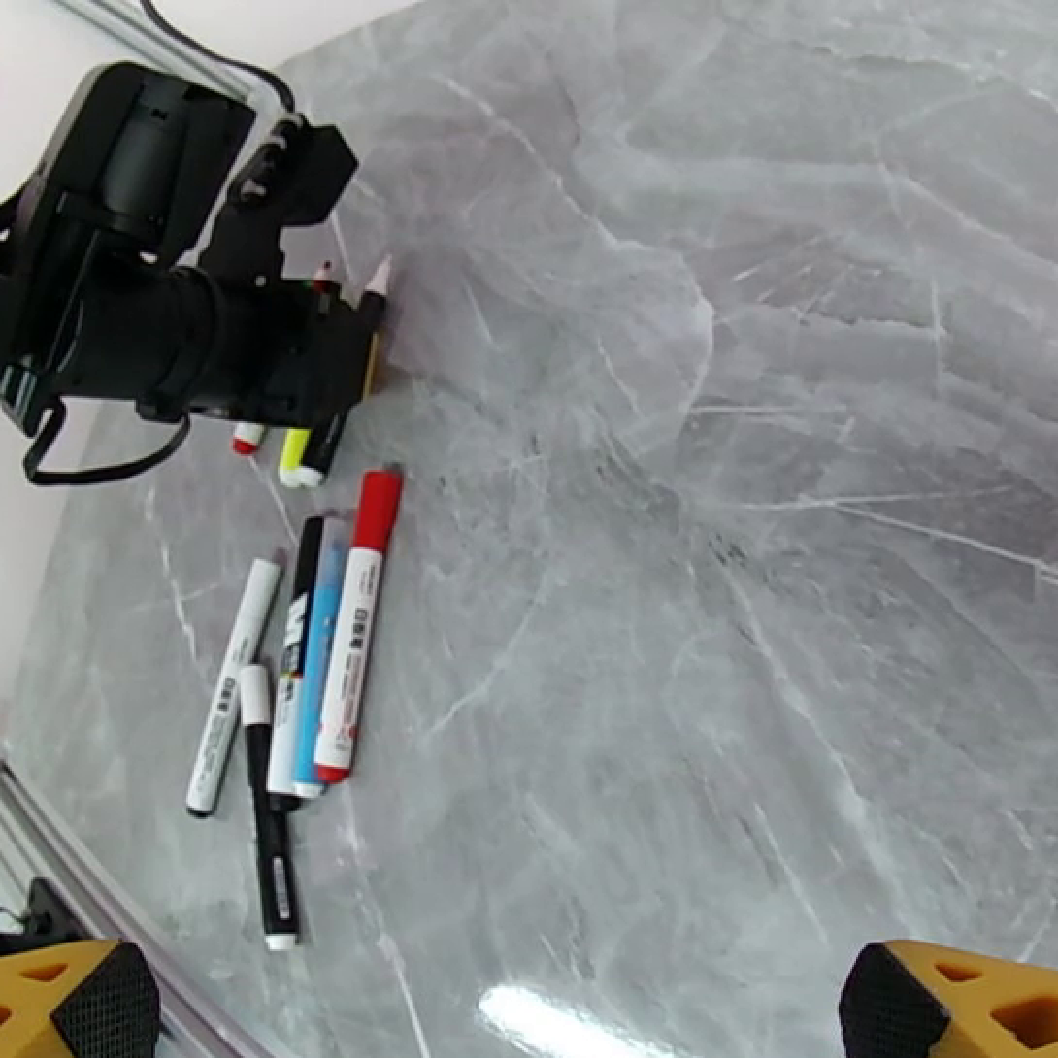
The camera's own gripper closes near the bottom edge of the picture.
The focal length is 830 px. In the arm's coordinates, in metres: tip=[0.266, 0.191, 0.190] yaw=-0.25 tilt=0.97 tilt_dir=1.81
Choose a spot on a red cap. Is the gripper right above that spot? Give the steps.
Red cap: at (377, 509)
Where the gripper would land: (832, 904)
Offset right in the image ≈ -0.185 m
Offset up in the image ≈ 0.181 m
Image right, in the arm's axes = (cos(yaw), sin(yaw)) = (cos(-0.25), sin(-0.25)) = (0.969, -0.247)
Image up, in the arm's axes = (-sin(yaw), cos(yaw)) = (0.247, 0.969)
Move = offset right * image right + offset up * image up = -0.185 * (0.969, -0.247) + 0.181 * (0.247, 0.969) = (-0.135, 0.221) m
Target = tip + move = (0.266, 0.191) + (-0.135, 0.221) = (0.131, 0.412) m
Length of the move = sqrt((-0.135)^2 + 0.221^2) = 0.259 m
Lined up (within 0.02 m)? 0.259 >= 0.02, so no
